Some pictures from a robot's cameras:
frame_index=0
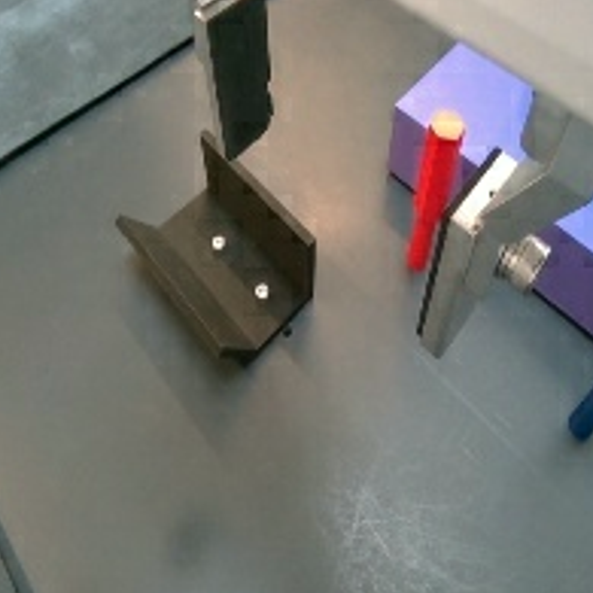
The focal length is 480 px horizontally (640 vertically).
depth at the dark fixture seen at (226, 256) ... 37 centimeters
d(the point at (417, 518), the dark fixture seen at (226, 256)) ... 20 centimeters
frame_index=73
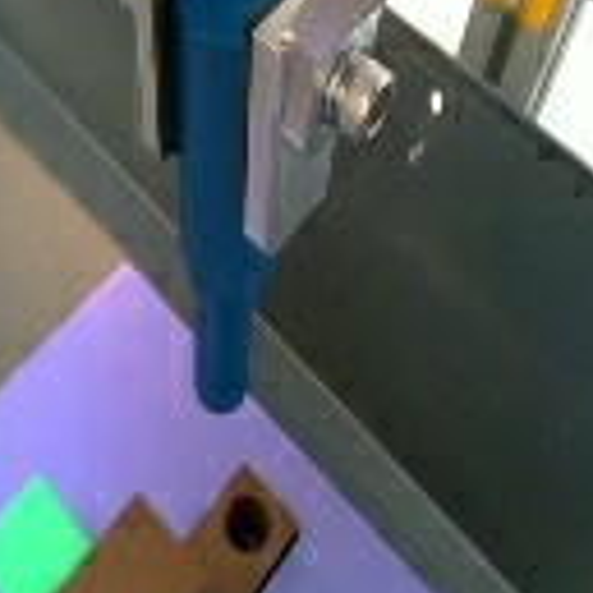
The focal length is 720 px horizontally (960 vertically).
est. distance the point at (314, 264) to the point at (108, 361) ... 12 centimeters
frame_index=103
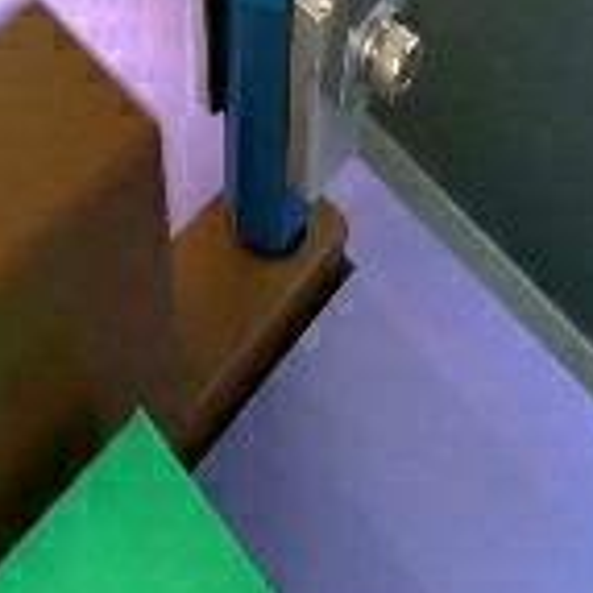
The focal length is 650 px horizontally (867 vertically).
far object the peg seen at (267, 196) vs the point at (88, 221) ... the peg seen at (267, 196)
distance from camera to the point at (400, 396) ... 17 centimeters
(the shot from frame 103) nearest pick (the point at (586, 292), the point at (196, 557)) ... the point at (196, 557)
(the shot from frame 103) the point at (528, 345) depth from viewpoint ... 18 centimeters
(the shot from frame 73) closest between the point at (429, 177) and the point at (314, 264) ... the point at (429, 177)
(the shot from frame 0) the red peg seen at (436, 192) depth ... 32 centimeters
